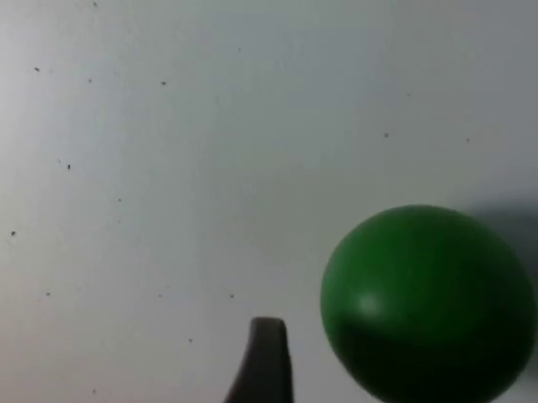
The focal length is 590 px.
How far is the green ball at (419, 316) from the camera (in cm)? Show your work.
Actual span ≈ 4.1 cm
Edges: (348, 370), (511, 248)
Span in the image = √((511 - 348)² + (370 - 248)²) = 204 px
Depth = focal length × actual span / span in the image = 590 × 4.1 / 204 = 11.9 cm
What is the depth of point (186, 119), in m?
0.17
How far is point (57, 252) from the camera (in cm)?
19.2
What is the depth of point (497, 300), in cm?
11.0
